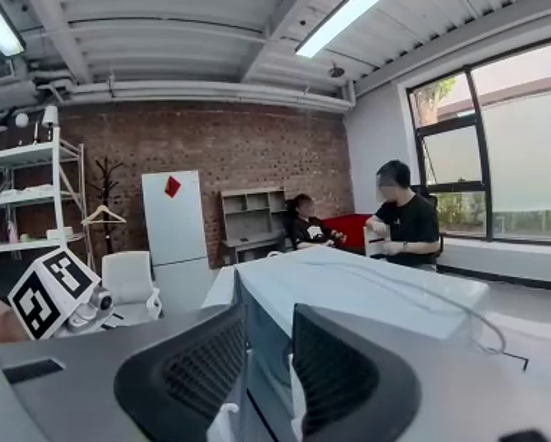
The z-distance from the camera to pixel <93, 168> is 205 cm.
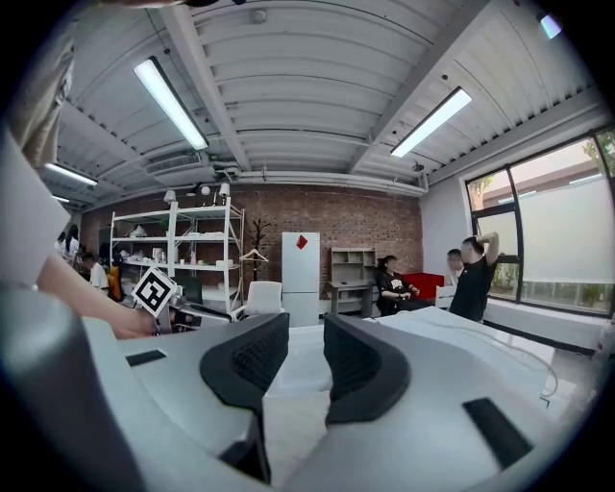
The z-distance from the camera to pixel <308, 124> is 165 cm.
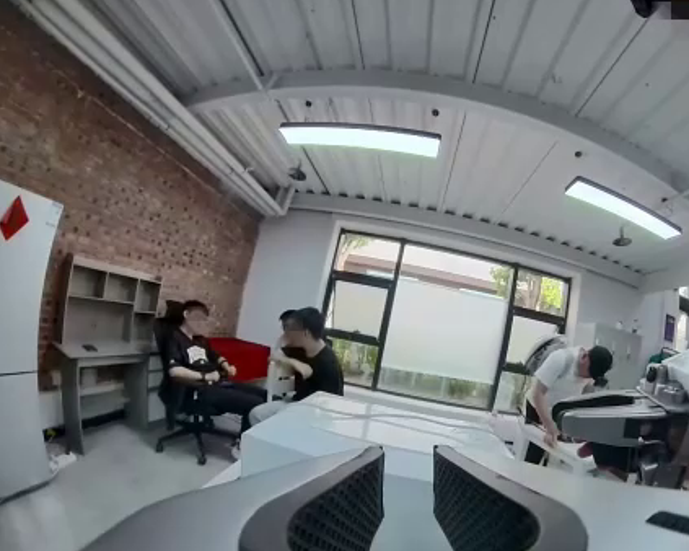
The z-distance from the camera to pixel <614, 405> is 13 cm.
